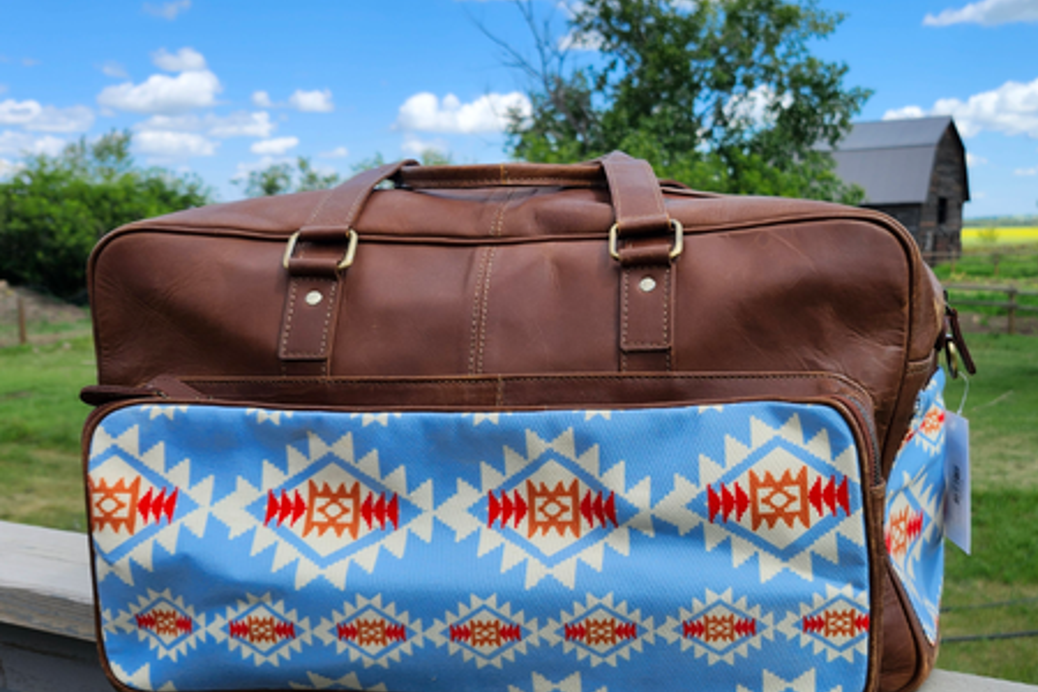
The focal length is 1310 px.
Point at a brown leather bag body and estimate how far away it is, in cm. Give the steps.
Location: (494, 349)
Edges: (86, 390), (944, 328)
Size in pixels = √((944 − 86)² + (390 − 328)²) = 860 px
Real size ≈ 51.8 cm
Distance from the camera = focal length × real size ÷ size in pixels = 1310 × 51.8 ÷ 860 = 78.9 cm
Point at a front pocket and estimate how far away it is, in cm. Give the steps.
Location: (490, 554)
Edges: (95, 540), (870, 561)
Size in pixels = √((870 − 95)² + (561 − 540)²) = 775 px
Real size ≈ 44.1 cm
Distance from the camera = focal length × real size ÷ size in pixels = 1310 × 44.1 ÷ 775 = 74.5 cm
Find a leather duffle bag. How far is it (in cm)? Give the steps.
Location: (520, 446)
Edges: (91, 439), (942, 453)
Size in pixels = √((942 − 91)² + (453 − 439)²) = 851 px
Real size ≈ 49.7 cm
Distance from the camera = focal length × real size ÷ size in pixels = 1310 × 49.7 ÷ 851 = 76.5 cm
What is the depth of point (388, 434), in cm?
75.6
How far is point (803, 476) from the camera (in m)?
0.725
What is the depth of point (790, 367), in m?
0.761
